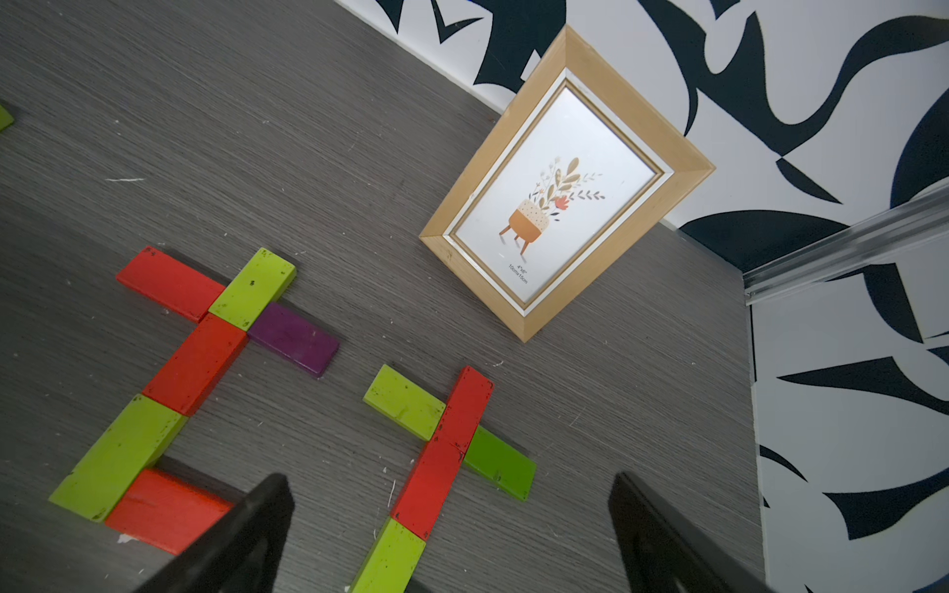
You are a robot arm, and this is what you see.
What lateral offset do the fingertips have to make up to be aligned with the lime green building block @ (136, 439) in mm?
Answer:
Left by 194 mm
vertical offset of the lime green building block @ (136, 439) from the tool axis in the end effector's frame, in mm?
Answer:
Down by 72 mm
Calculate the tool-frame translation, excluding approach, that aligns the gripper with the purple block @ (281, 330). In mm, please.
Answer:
Left by 132 mm, down by 42 mm
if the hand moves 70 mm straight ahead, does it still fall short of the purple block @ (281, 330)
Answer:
Yes
